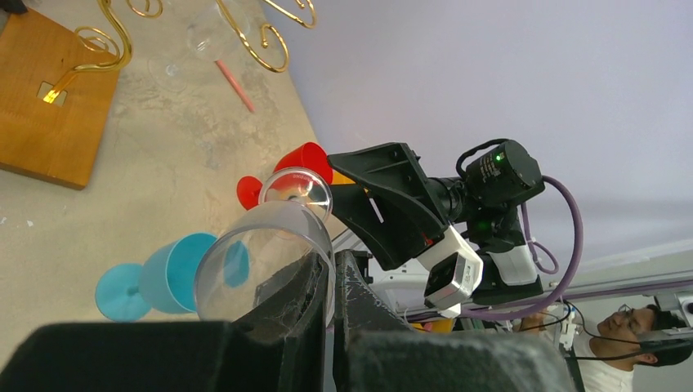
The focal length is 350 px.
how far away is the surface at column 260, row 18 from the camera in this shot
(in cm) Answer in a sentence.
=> The surface at column 260, row 18 sits about 86.7 centimeters away.
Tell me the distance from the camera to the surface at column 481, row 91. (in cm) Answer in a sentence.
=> I'd estimate 76.9 centimeters.
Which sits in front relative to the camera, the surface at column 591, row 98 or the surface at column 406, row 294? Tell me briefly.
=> Looks like the surface at column 591, row 98.
